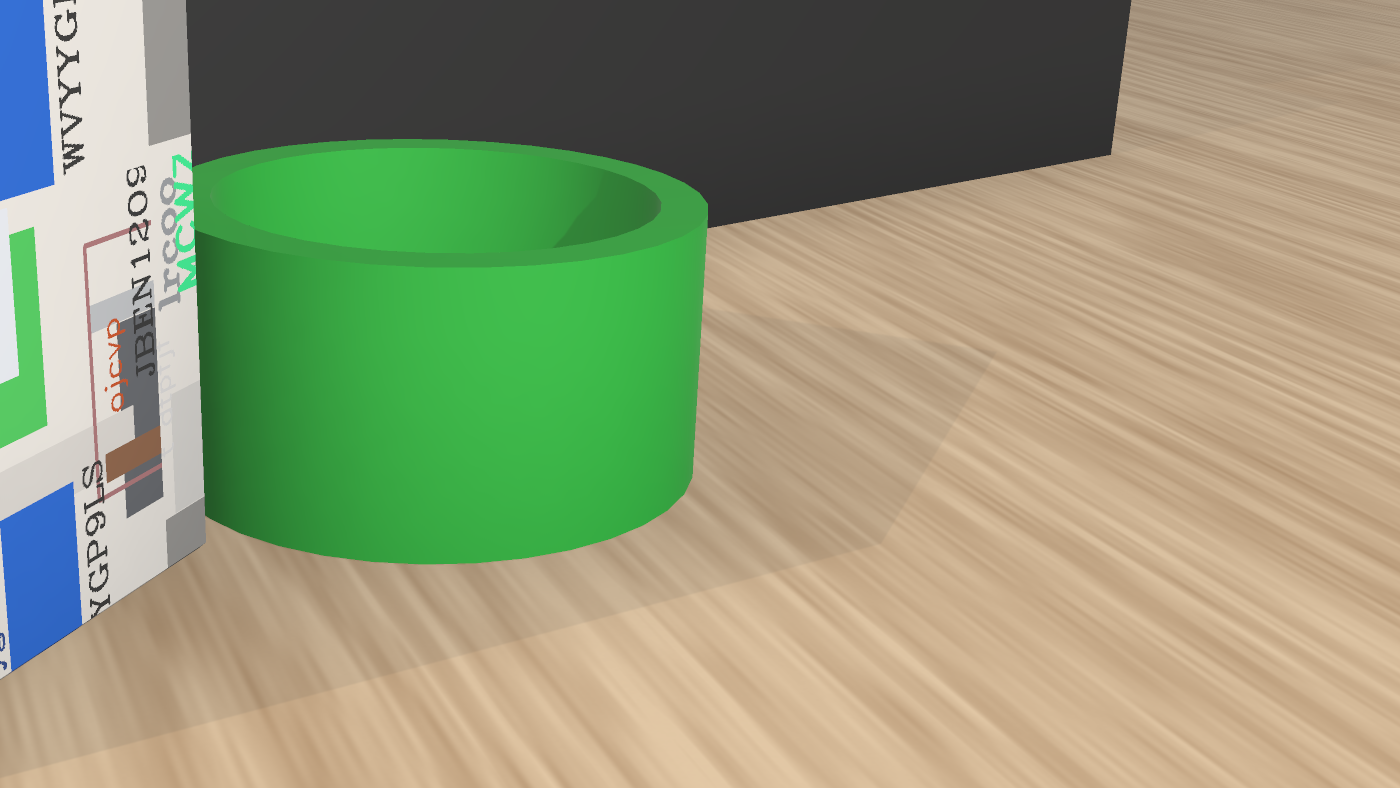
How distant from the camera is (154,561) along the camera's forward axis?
27.0 centimetres

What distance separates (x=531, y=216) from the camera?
0.347 metres

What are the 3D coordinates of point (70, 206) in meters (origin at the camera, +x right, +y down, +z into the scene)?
(-0.083, -0.025, 0.238)

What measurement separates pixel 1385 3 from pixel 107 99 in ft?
3.426

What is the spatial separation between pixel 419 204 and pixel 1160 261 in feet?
0.743

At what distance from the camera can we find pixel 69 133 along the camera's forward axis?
236mm

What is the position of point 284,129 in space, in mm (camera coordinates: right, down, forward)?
(-90, -57, 393)

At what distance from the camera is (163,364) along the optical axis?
0.265 meters

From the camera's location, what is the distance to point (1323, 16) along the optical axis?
104.7 cm

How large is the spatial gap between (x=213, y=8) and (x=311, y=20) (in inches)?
0.93

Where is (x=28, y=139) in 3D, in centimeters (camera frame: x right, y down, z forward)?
(-8.5, -3.2, 22.8)

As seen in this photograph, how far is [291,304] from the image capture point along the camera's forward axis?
271 millimetres

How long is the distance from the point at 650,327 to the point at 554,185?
0.064 meters

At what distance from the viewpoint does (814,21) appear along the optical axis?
501 millimetres

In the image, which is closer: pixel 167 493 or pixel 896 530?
pixel 167 493

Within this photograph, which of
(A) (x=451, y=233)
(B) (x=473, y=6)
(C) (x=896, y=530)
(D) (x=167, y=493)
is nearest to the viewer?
(D) (x=167, y=493)

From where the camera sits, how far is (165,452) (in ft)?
0.882

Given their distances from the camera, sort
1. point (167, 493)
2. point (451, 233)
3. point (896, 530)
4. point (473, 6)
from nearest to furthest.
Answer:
point (167, 493)
point (896, 530)
point (451, 233)
point (473, 6)

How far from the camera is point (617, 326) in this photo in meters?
0.283

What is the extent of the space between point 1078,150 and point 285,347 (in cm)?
39.2

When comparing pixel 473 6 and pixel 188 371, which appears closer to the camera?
pixel 188 371

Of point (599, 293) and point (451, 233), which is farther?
point (451, 233)
